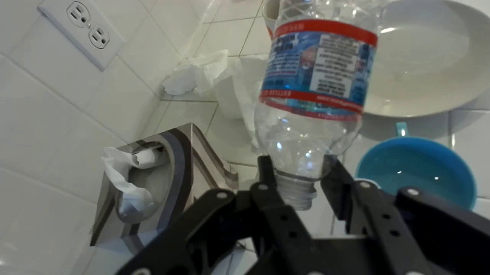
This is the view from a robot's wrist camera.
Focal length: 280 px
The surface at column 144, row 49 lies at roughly 50.6 cm from the camera.
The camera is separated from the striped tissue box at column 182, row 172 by 26.9 cm.
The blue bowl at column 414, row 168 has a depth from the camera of 29.7 cm.
